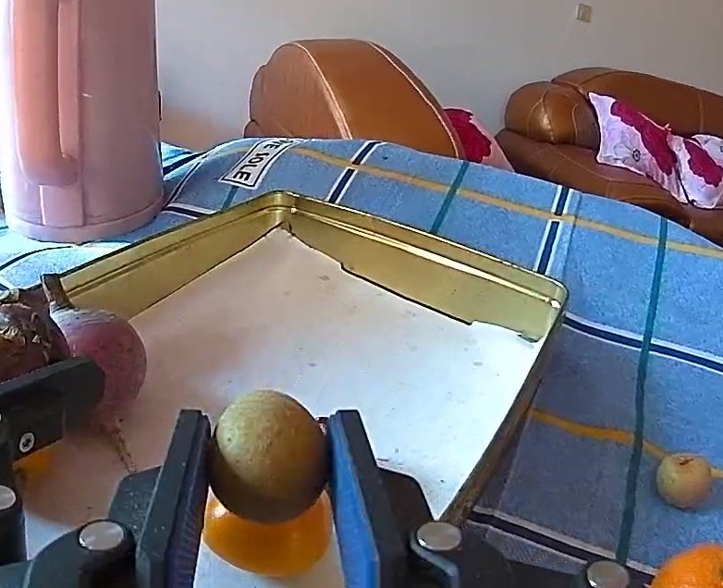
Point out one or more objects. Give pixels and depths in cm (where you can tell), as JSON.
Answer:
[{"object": "orange", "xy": [268, 535]}, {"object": "small yellow-green fruit", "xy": [268, 455], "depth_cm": 10.6}]

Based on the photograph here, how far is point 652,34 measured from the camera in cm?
257.2

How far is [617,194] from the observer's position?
1.933m

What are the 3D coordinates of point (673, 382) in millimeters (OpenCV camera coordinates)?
(183, 51, 291)

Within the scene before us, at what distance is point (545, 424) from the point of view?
26.9 cm

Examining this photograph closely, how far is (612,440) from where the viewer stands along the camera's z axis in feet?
0.845

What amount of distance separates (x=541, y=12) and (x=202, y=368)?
274.4 centimetres

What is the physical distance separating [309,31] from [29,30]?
2.229 meters

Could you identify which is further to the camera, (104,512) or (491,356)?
(491,356)

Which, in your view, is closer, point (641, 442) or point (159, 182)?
point (641, 442)

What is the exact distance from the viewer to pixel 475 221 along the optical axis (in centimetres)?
38.1

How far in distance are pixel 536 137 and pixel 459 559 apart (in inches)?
99.77

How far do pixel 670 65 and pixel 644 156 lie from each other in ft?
3.528

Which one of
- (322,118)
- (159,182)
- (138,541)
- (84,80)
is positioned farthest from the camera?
(322,118)

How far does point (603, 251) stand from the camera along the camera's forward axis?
0.350 metres

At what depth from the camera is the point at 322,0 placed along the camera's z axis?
7.242 ft

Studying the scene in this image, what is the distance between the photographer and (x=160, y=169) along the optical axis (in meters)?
0.435

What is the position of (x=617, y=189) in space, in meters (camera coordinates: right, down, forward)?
(0.972, -0.375, 1.959)
